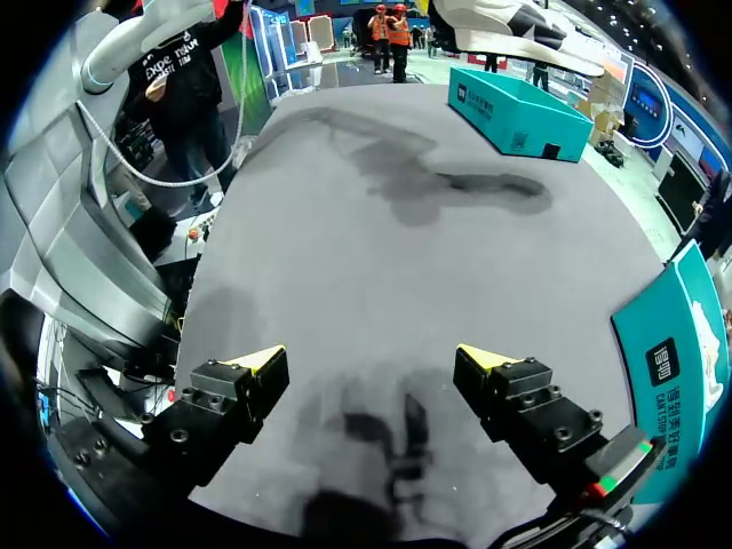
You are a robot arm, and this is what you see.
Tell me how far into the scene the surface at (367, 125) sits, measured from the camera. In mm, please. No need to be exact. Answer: roughly 551 millimetres
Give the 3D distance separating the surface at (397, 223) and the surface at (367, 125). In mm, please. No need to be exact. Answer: roughly 369 millimetres
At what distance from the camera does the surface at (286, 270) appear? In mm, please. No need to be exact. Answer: roughly 301 millimetres
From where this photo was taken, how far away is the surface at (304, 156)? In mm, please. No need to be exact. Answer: roughly 471 millimetres
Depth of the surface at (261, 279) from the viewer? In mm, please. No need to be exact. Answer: roughly 296 millimetres
